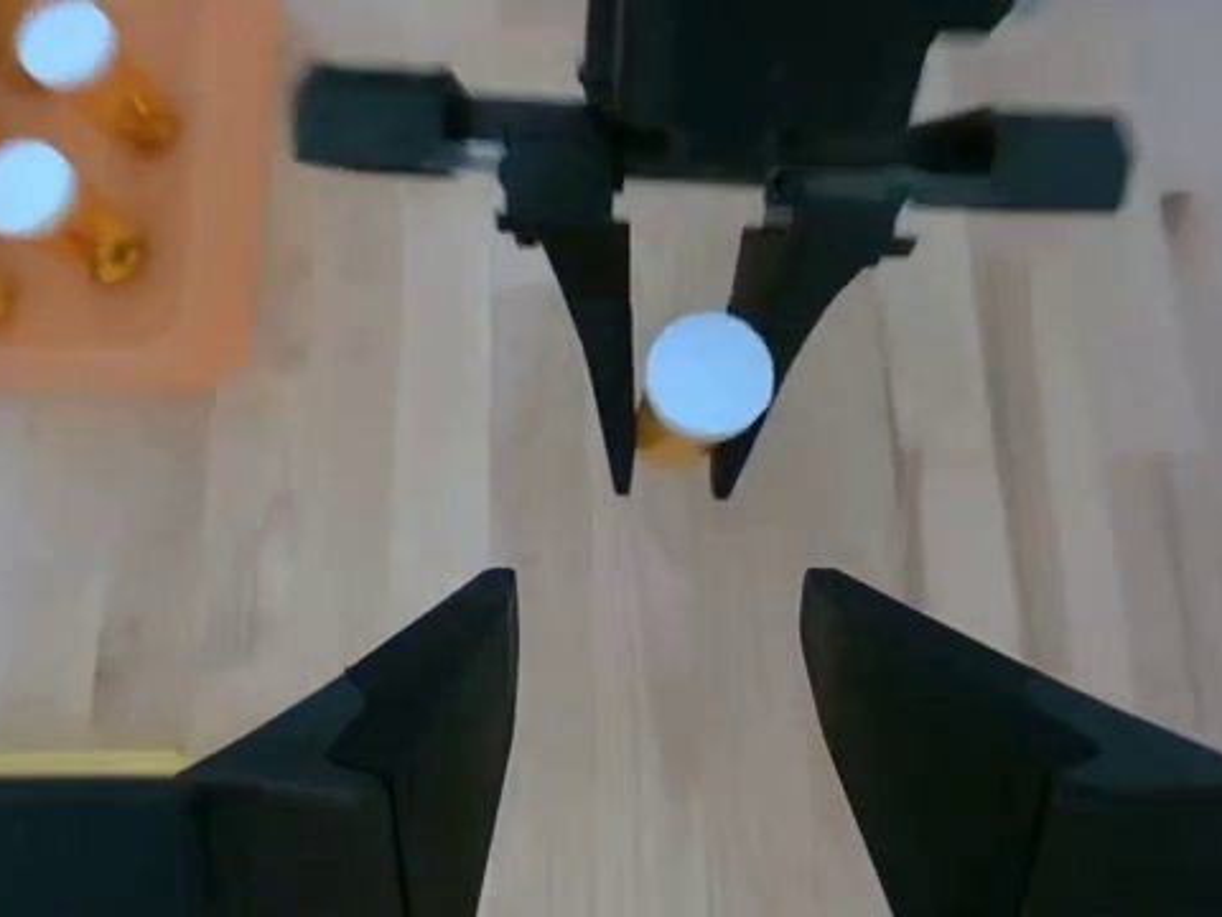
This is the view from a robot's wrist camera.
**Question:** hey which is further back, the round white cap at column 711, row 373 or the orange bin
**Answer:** The orange bin.

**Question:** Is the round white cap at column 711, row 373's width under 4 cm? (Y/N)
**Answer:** Y.

